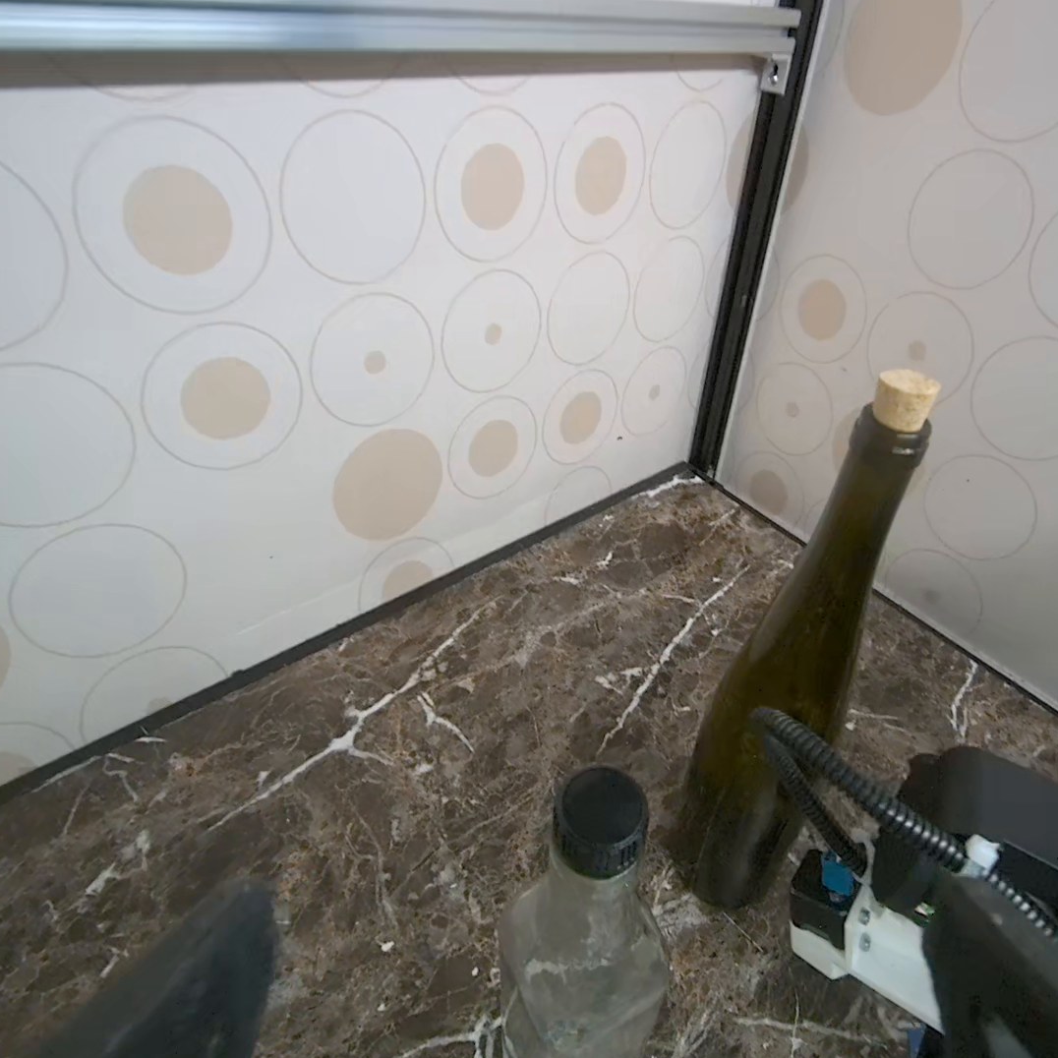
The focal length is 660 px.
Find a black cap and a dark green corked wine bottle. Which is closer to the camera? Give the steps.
Black cap: pixel (602, 798), depth ~ 19.5 cm
Dark green corked wine bottle: pixel (793, 672), depth ~ 32.4 cm
Compare the depths: 19.5 < 32.4
Answer: black cap
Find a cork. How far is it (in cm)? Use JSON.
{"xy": [904, 388], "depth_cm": 25.0}
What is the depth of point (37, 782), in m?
0.469
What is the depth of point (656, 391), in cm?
77.6
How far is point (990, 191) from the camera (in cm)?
55.8
